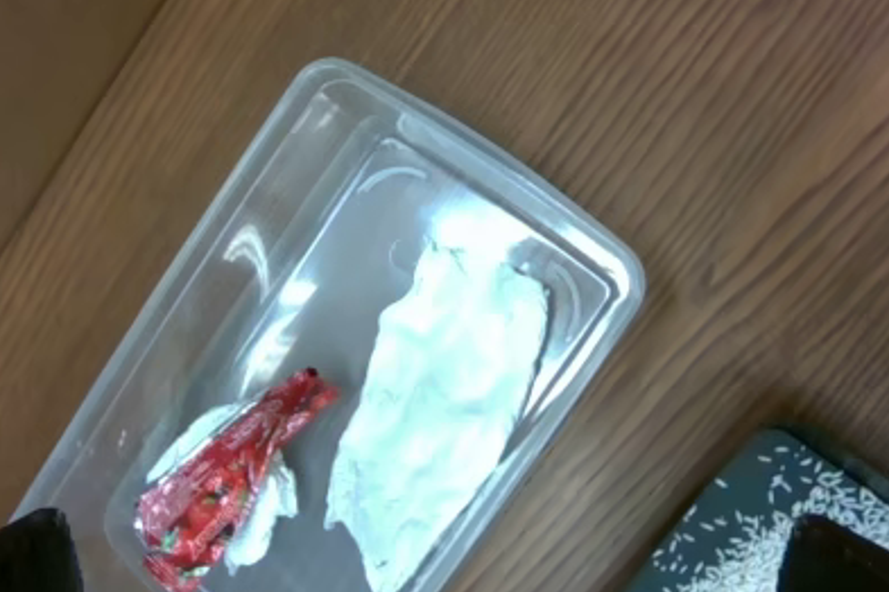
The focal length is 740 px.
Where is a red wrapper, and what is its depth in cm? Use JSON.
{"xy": [231, 477], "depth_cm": 40.0}
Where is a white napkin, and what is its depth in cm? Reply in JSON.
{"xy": [433, 412], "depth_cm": 40.2}
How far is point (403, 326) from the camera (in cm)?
41.7
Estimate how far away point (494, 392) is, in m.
0.393
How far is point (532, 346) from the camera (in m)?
0.391
